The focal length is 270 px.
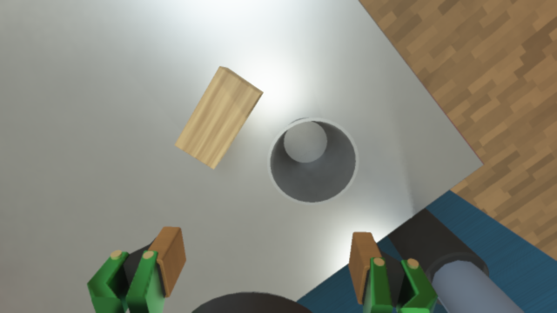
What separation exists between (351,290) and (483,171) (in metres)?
0.87

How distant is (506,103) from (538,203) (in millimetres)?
489

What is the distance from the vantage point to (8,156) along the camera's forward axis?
36.2cm

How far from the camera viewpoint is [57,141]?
13.97 inches

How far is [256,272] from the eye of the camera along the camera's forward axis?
0.40 metres

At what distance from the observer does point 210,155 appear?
0.31 meters

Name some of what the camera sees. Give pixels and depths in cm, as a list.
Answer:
- block [218,116]: 29.8 cm

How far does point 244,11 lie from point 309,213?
0.26 metres

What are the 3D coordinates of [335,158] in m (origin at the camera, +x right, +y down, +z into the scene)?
(0.064, 0.002, 0.309)

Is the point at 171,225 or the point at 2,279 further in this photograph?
the point at 2,279

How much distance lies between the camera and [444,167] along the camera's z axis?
1.162 feet

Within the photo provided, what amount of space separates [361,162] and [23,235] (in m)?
0.49

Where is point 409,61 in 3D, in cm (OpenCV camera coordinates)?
(49.7, -36.2, 103.9)

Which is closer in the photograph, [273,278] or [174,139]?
[174,139]

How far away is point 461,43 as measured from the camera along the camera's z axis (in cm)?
101.9

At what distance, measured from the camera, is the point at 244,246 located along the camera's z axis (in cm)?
39.2

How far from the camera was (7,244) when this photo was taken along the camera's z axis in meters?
0.40

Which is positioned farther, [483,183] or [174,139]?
[483,183]
